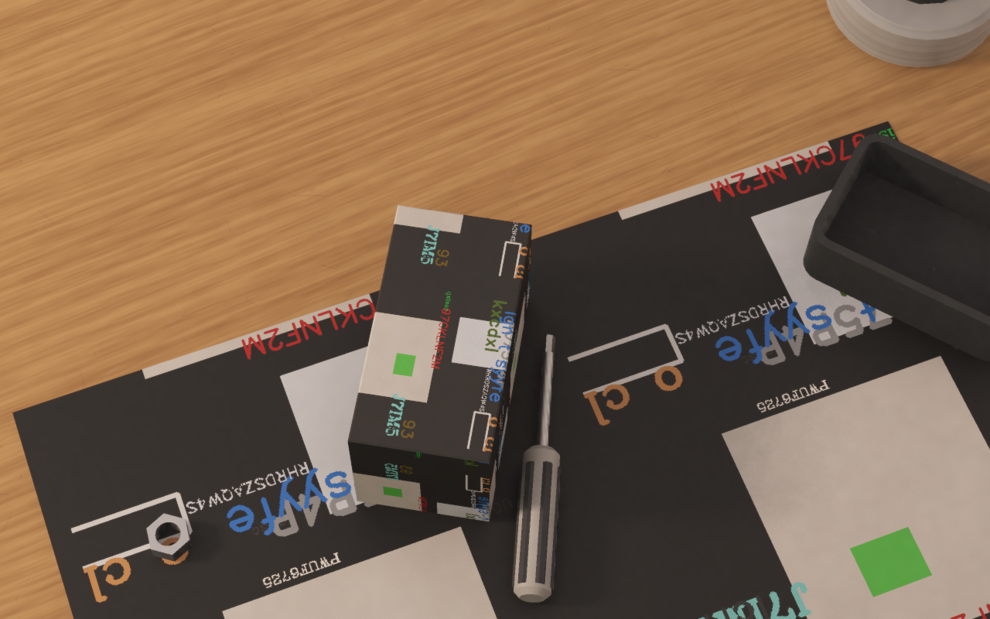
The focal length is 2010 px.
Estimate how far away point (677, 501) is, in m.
1.00
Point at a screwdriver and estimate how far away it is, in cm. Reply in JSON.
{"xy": [538, 501], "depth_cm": 98.4}
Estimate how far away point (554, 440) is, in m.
1.02
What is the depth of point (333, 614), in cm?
97.8
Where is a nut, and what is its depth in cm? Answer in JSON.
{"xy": [163, 526], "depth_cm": 99.1}
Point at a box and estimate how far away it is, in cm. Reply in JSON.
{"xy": [441, 363], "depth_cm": 95.2}
